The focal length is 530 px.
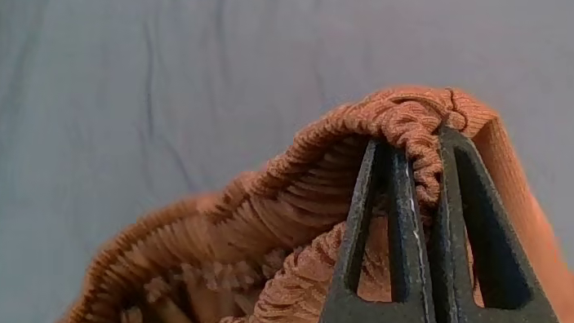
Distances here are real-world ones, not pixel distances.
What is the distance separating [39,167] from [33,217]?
0.05 meters

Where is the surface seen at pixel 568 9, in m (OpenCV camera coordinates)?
(0.479, -0.261, 0.844)

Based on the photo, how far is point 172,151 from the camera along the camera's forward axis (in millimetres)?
583

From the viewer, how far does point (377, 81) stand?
2.200 ft

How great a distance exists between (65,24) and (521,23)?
2.085ft

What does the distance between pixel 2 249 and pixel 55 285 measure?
5.7 cm

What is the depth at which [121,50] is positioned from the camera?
0.62 m

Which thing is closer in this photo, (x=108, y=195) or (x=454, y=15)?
(x=108, y=195)

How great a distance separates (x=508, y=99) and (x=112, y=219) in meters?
0.54

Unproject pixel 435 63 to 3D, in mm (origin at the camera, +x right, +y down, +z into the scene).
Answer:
(205, -137, 716)

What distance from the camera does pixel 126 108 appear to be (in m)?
0.59

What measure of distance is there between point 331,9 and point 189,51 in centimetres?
19.8

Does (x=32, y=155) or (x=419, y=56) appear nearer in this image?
(x=32, y=155)

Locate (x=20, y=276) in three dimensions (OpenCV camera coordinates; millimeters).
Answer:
(-230, 101, 508)

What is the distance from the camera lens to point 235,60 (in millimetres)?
645

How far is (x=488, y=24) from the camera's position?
2.539 feet

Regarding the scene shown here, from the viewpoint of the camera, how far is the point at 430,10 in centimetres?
75.5

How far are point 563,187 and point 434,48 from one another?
0.869 ft

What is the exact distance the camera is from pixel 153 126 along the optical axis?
23.26 inches

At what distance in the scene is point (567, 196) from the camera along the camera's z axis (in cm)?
68.4
